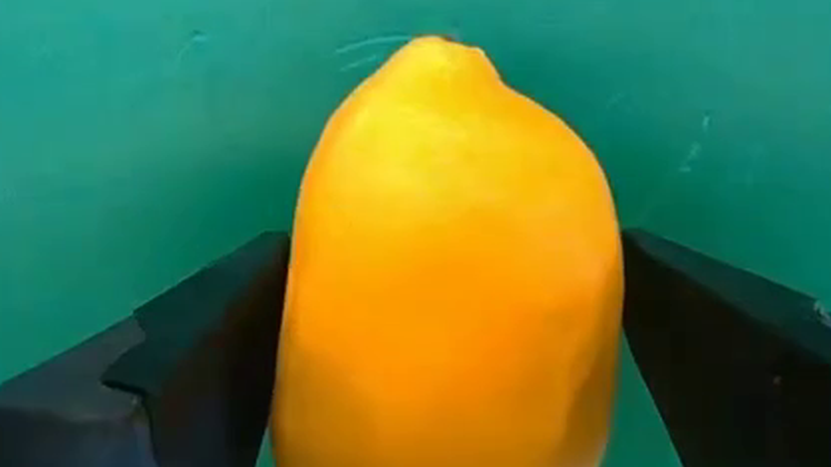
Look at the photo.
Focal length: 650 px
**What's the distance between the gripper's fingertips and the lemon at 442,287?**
1.2 inches

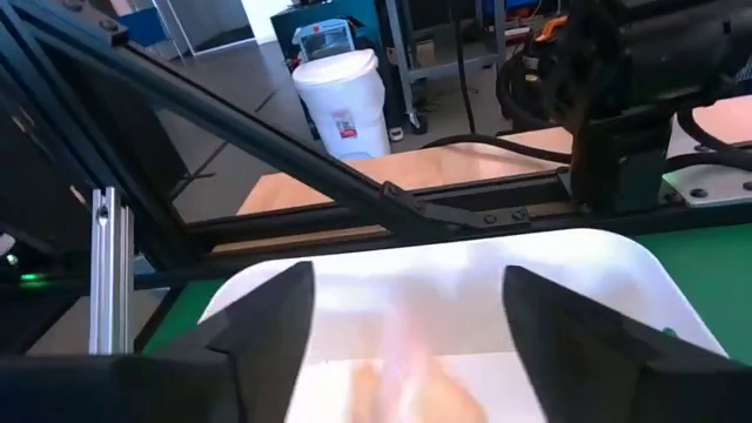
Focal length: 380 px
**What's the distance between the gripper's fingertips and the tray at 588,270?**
3.6 inches

